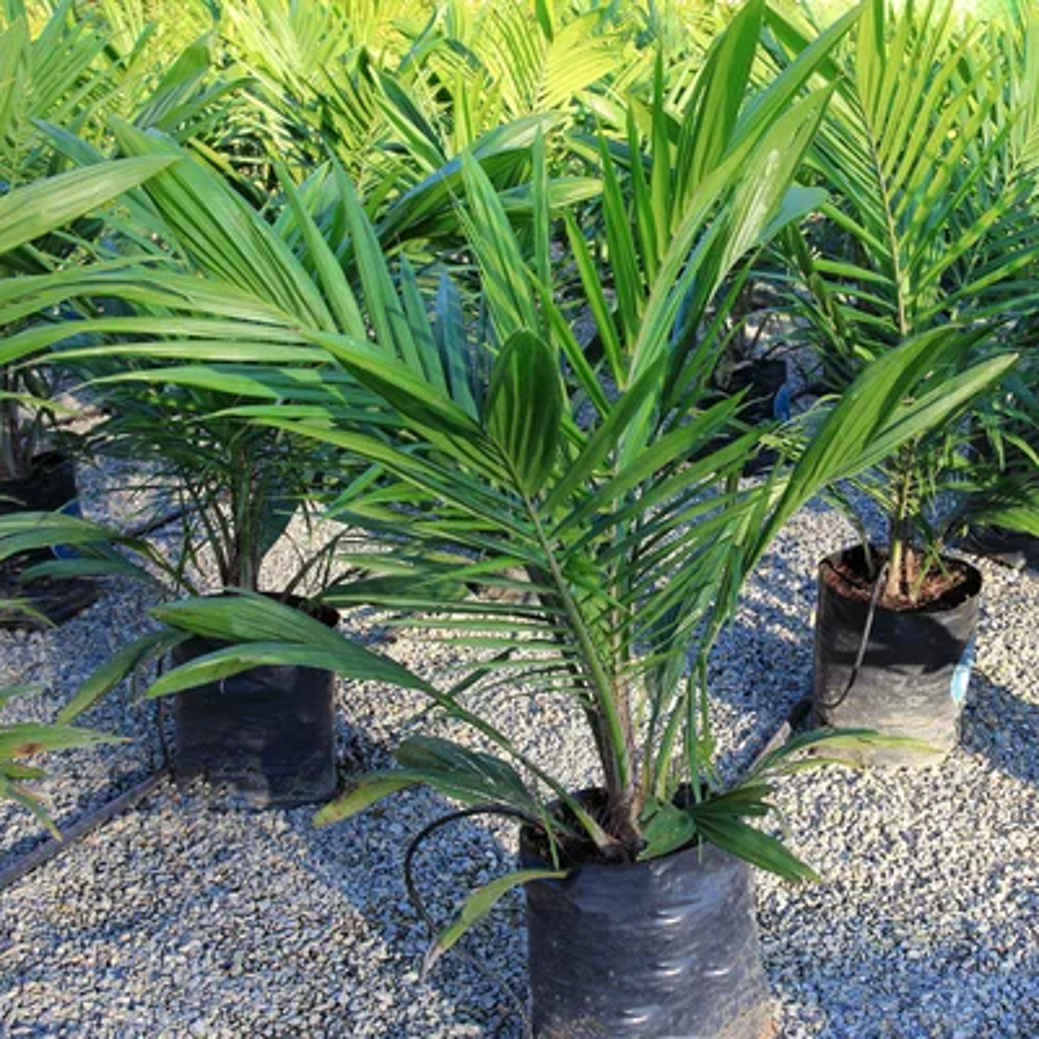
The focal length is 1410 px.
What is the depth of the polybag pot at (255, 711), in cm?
215.6
